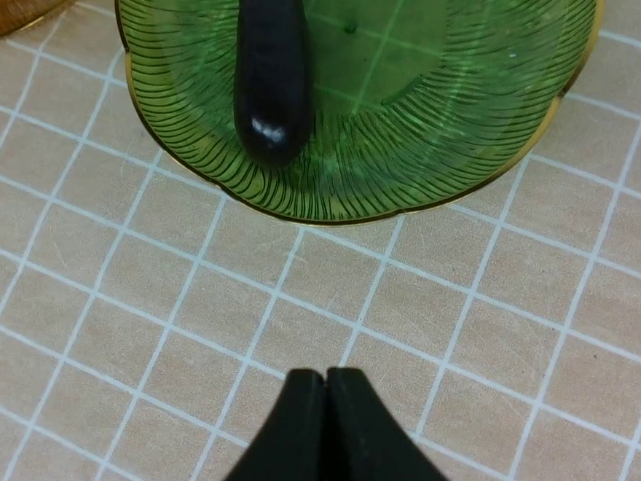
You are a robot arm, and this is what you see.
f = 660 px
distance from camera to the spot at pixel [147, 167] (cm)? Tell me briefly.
Its depth is about 38.4 cm.
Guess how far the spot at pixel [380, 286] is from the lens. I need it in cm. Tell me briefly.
About 35.4 cm.
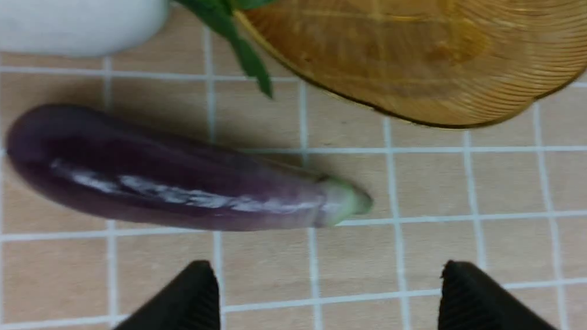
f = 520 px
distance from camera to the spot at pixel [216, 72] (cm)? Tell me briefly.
Its depth is about 27.7 cm.
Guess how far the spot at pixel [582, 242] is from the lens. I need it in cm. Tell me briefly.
About 31.0 cm.
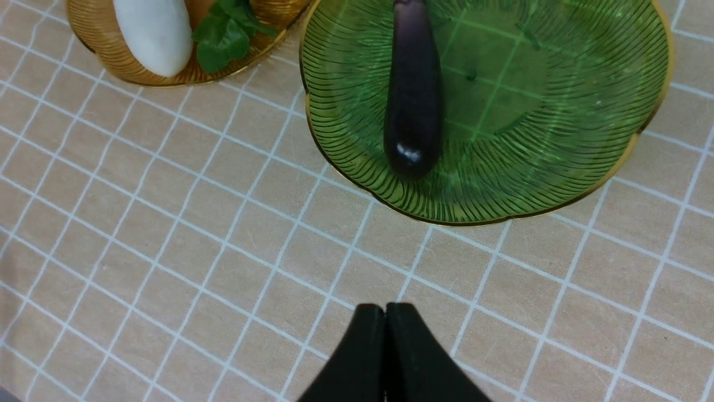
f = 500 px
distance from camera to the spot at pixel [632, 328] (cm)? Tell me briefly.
Its depth is about 32.4 cm.
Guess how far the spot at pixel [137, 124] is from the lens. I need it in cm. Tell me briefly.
About 45.1 cm.
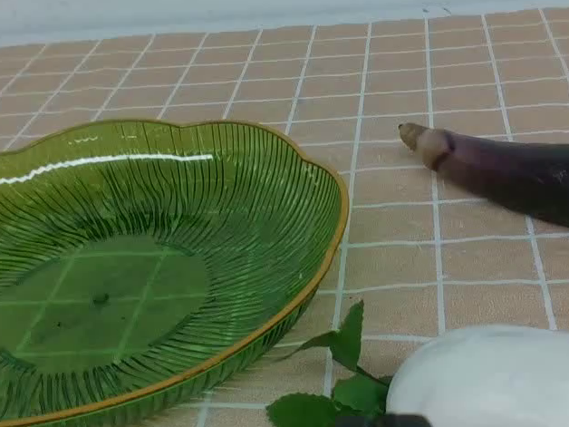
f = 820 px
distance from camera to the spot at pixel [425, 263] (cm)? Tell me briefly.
Its depth is about 40.1 cm.
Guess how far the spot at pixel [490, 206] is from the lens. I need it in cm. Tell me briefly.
About 43.9 cm.
